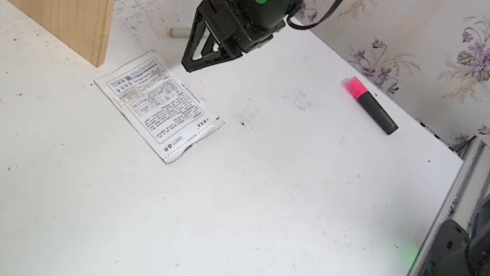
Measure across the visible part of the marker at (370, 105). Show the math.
Physical size ~ 10.5 cm
Edges: (349, 80), (393, 131)
Size in pixels = sqrt((393 - 349)**2 + (131 - 80)**2) = 67 px
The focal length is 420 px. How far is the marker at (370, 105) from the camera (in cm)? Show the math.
Depth = focal length * physical size / size in pixels = 420 * 10.5 / 67 = 65.8 cm
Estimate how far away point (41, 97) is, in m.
0.51
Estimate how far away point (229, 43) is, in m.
0.45
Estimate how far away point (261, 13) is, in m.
0.43
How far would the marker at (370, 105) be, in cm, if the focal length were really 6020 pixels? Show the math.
Depth = focal length * physical size / size in pixels = 6020 * 10.5 / 67 = 943.4 cm
